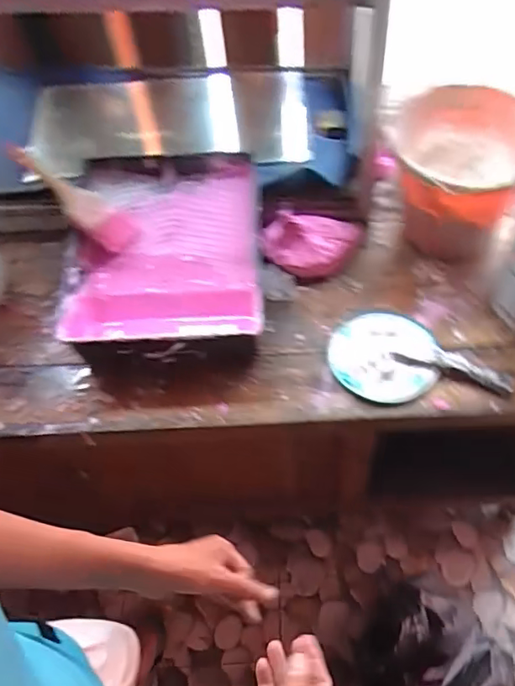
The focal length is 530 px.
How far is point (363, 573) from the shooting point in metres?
1.28

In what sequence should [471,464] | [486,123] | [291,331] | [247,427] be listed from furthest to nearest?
[471,464] > [486,123] > [291,331] > [247,427]

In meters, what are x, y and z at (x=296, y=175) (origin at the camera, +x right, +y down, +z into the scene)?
(0.075, -0.255, 0.985)

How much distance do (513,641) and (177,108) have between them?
4.991ft

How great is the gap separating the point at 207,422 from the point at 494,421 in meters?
0.42

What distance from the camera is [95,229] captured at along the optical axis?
923 mm

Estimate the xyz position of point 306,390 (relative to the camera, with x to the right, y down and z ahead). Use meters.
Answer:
(0.076, 0.081, 0.780)

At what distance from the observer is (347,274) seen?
91.5 centimetres

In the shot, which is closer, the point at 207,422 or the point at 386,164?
the point at 207,422

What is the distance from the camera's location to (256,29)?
47.35 inches

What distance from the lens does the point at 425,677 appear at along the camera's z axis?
0.94 meters

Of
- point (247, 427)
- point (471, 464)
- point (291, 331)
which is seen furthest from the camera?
point (471, 464)

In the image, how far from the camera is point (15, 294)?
0.95m

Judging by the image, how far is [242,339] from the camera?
81.3cm

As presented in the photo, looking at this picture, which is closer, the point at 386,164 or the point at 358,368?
the point at 358,368

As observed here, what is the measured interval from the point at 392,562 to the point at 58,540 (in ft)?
3.51

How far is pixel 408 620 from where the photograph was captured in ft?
2.96

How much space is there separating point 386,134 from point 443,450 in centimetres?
59.0

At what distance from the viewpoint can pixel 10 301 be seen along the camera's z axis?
94.3 centimetres

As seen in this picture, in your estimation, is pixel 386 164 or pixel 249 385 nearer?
pixel 249 385

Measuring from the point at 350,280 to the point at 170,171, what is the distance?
1.154ft

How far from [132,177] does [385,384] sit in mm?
555

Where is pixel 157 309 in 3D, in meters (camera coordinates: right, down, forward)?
(-0.147, -0.033, 0.882)
